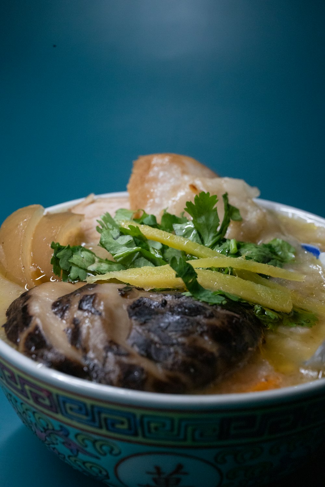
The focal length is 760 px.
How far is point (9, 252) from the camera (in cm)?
24.4
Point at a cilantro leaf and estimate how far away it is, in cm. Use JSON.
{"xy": [79, 262], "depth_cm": 23.7}
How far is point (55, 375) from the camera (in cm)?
18.1
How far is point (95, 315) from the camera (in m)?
0.19
